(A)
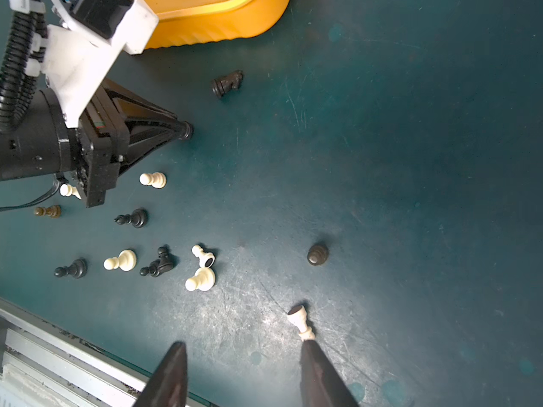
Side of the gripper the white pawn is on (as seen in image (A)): left
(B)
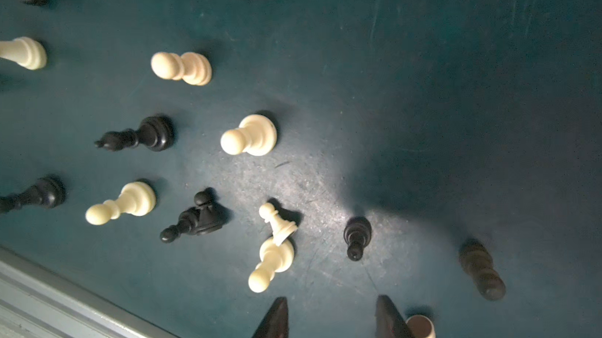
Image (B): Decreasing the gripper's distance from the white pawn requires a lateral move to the left.
